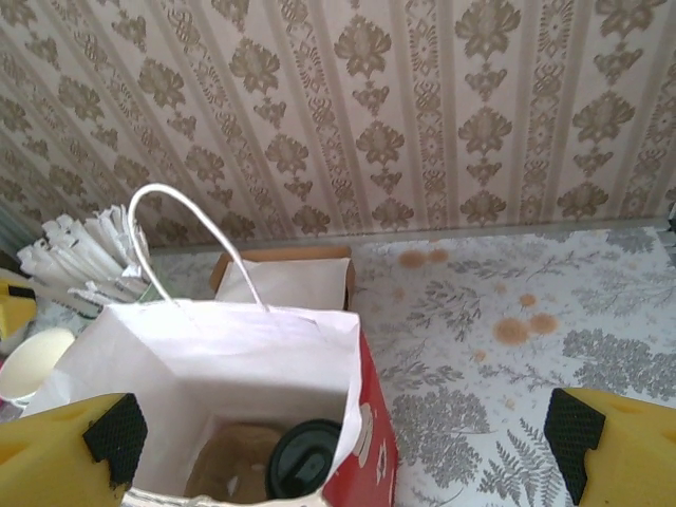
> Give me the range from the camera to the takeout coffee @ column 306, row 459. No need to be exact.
Roughly 14 in from the viewpoint.
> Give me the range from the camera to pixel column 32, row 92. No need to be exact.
Roughly 24 in from the viewpoint.
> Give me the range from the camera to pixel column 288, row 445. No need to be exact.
Roughly 14 in from the viewpoint.
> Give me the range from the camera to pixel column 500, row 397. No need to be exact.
Roughly 18 in from the viewpoint.
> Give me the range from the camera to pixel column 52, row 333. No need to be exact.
Roughly 19 in from the viewpoint.
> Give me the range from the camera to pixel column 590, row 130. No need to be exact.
Roughly 21 in from the viewpoint.
